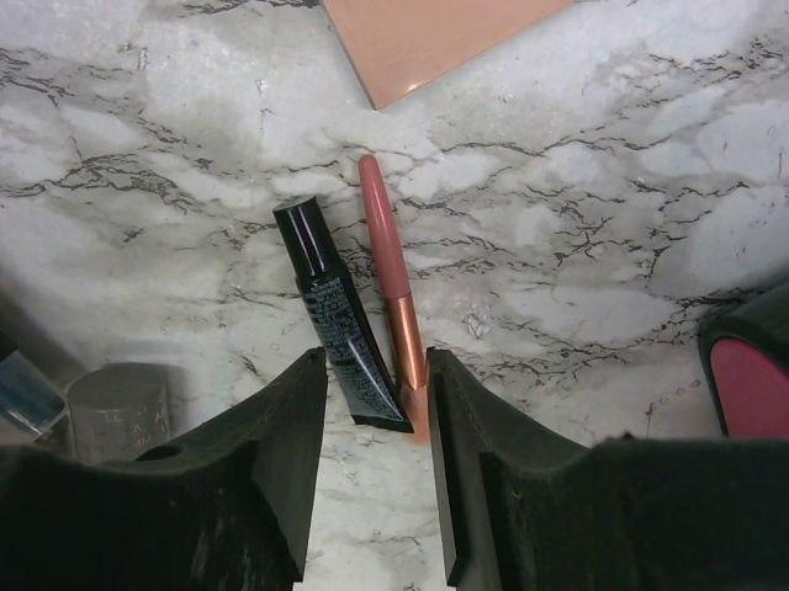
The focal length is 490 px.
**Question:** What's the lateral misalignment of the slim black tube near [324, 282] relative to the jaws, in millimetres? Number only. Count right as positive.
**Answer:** -19

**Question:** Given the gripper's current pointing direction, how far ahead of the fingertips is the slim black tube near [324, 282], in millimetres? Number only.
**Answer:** 28

